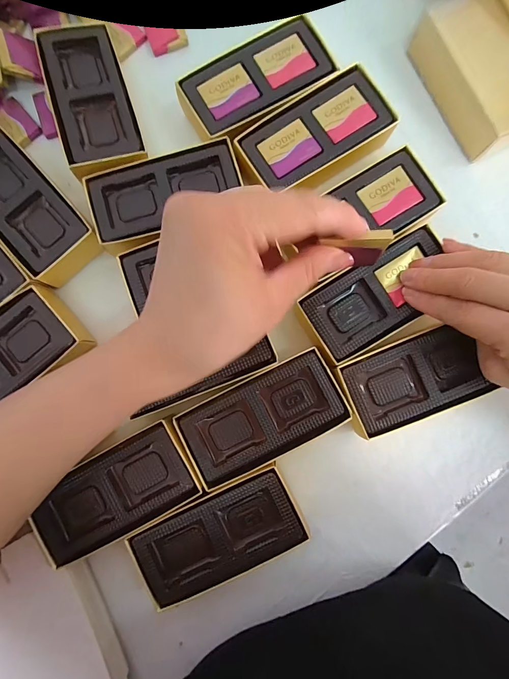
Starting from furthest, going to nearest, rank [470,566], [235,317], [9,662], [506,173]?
[470,566], [506,173], [9,662], [235,317]

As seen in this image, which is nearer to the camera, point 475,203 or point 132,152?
point 132,152

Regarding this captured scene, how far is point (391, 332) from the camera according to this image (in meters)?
0.240

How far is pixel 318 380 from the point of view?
237 millimetres

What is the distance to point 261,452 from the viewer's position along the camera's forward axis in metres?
0.236

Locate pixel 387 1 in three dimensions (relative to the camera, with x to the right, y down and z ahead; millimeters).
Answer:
(117, -298, 290)

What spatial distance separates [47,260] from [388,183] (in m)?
0.261

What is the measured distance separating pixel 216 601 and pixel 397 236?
1.021 feet

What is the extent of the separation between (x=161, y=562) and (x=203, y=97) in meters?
0.339

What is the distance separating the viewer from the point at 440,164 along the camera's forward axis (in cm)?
27.8

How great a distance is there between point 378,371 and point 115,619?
26.5cm

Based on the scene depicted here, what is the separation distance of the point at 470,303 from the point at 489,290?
1.3cm

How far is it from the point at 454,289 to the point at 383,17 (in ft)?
0.879

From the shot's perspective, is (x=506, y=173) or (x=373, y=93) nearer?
(x=373, y=93)

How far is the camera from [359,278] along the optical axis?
0.245 metres

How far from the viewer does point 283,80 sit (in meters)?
0.253

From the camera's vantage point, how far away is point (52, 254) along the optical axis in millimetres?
248

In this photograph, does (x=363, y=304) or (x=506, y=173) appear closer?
(x=363, y=304)

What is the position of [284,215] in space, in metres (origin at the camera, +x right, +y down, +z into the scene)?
(0.012, -0.051, 0.134)

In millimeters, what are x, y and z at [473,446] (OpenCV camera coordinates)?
(173, 84, 260)

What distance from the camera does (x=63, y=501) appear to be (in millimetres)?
235

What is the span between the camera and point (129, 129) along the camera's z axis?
25.2 centimetres

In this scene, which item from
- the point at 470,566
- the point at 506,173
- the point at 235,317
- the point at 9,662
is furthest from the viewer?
the point at 470,566
